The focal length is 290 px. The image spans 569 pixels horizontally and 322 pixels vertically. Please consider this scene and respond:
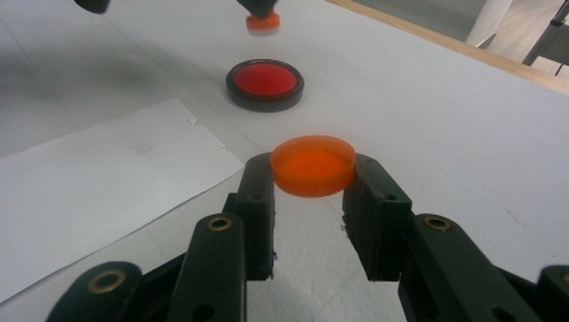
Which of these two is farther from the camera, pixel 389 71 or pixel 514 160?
pixel 389 71

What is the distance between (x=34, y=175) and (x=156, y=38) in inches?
7.99

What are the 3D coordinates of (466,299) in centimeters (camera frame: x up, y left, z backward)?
(-2.3, -3.0, -4.8)

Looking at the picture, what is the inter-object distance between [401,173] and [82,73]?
0.290m

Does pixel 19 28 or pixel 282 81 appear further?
pixel 19 28

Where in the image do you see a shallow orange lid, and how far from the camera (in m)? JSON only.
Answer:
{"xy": [313, 165], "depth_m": 0.102}

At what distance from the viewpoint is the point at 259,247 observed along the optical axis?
0.073 meters

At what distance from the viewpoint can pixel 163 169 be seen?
193 millimetres

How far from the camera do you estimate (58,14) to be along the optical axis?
34.4 cm

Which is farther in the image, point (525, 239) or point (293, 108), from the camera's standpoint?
point (293, 108)

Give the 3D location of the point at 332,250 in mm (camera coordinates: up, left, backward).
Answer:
(-50, -27, -162)

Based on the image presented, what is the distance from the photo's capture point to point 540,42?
1.214 metres

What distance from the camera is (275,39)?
34.2 cm

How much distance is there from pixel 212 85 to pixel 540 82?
1.299ft

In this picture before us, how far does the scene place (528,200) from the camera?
7.72 inches

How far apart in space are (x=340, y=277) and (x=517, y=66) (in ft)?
1.351

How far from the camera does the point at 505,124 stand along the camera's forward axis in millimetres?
256

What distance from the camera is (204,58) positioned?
30.1 centimetres
